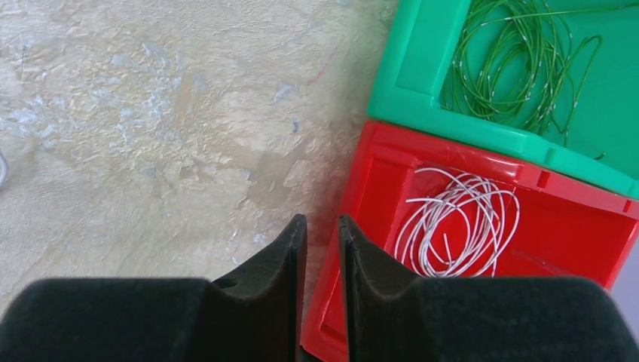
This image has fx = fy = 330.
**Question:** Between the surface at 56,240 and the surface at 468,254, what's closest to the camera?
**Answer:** The surface at 56,240.

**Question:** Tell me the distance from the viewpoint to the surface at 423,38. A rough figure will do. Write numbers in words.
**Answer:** Fourteen centimetres.

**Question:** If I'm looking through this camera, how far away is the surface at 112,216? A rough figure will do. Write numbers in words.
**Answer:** Fourteen centimetres.

